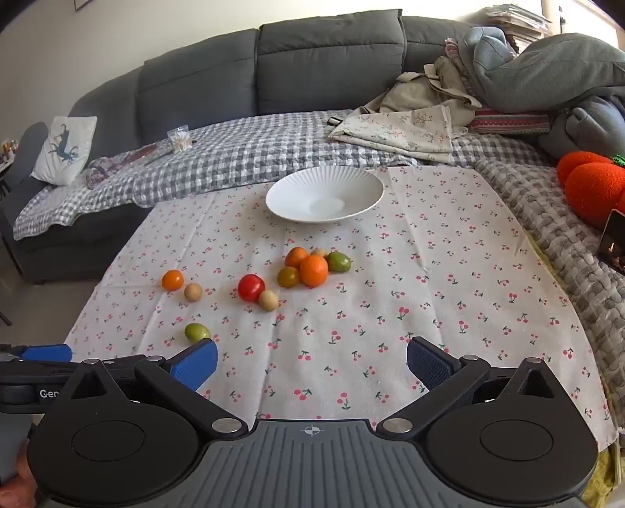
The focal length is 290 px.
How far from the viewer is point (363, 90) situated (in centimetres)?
90.0

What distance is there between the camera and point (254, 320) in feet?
1.193

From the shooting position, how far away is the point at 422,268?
38.8cm

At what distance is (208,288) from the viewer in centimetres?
42.2

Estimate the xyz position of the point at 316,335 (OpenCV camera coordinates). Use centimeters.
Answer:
(0.4, 7.6, 33.3)

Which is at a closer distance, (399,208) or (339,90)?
(399,208)

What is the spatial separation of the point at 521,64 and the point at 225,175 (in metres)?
0.817

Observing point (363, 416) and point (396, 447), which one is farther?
point (363, 416)

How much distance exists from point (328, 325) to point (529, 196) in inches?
16.65

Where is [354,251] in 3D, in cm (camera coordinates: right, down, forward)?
(6.1, -2.8, 43.4)

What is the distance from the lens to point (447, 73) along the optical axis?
0.680 m

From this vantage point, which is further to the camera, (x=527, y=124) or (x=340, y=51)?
(x=340, y=51)

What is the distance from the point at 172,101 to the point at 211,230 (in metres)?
0.898

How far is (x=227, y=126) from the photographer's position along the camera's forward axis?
953mm

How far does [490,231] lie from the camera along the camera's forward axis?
416 millimetres

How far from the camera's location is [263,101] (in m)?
1.006

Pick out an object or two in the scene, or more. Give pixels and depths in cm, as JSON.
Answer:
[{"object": "cherry-print tablecloth", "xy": [430, 313], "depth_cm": 33.1}, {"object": "white ribbed bowl", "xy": [352, 184], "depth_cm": 55.0}, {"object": "grey sofa", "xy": [274, 67], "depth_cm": 93.2}]

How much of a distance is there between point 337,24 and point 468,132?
686 millimetres
